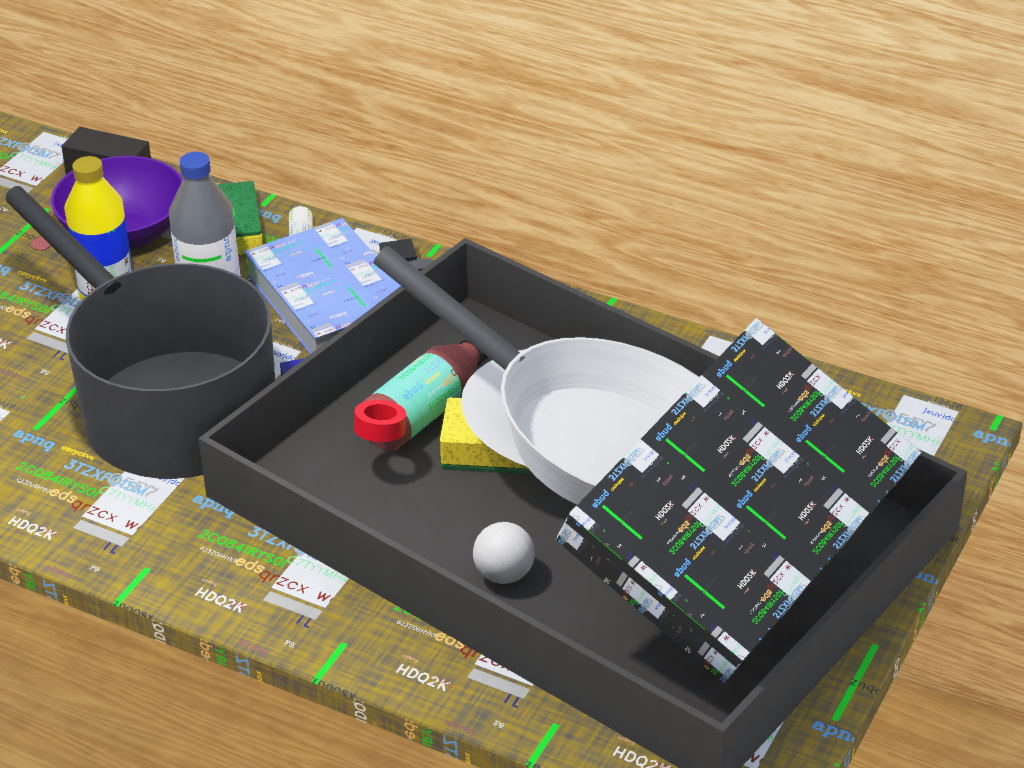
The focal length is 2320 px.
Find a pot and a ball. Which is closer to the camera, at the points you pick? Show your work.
Pot: at (158, 350), depth ~ 239.6 cm
Ball: at (503, 552), depth ~ 210.4 cm
Depths: 210.4 < 239.6
Closer to the camera: ball
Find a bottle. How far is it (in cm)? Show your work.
Position in the image: (97, 220)
Edge pixels: (86, 157), (103, 266)
Span in the image = sqrt((103 - 86)**2 + (266 - 157)**2) = 110 px
Actual span ~ 11.8 cm
Depth = focal length * actual span / span in the image = 2320 * 11.8 / 110 = 248.9 cm
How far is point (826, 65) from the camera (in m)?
2.603
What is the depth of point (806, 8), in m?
2.571
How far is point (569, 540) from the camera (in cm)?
199.6
